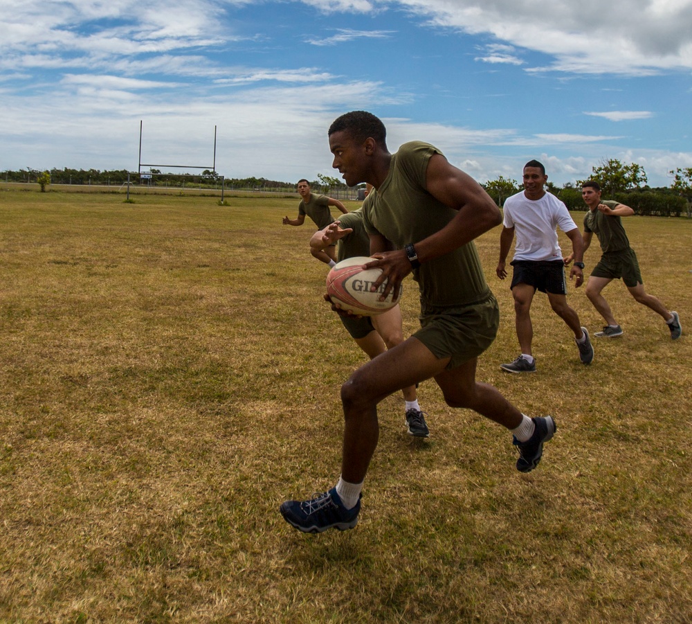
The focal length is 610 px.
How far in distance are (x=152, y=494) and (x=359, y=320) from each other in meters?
1.99

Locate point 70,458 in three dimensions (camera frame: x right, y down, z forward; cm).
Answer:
(-192, 102, 427)

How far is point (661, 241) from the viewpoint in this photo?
25.2 metres

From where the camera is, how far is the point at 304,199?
12875 millimetres

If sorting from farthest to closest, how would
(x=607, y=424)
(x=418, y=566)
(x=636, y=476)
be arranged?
1. (x=607, y=424)
2. (x=636, y=476)
3. (x=418, y=566)

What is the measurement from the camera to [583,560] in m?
3.28

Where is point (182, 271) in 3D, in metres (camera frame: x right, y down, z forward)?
(-3.44, -0.84, 12.84)

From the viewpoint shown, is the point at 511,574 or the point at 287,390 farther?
the point at 287,390

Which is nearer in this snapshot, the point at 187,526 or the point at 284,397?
the point at 187,526

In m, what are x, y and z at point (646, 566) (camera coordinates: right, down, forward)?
(1.59, 1.35, 3.24)

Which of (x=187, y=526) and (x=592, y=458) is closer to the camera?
(x=187, y=526)

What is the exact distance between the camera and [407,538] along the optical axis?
346 cm

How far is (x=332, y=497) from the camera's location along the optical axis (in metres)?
3.39

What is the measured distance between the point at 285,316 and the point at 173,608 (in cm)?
642

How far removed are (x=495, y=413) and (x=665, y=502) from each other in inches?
48.2

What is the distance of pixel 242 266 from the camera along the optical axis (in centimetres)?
1420

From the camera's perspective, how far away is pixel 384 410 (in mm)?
5434

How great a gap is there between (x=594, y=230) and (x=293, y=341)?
4541 mm

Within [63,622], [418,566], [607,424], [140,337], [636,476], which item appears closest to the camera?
[63,622]

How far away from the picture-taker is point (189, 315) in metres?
8.84

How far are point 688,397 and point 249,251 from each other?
42.7 feet

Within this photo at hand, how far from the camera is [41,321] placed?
810 cm

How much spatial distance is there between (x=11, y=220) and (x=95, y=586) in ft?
75.6
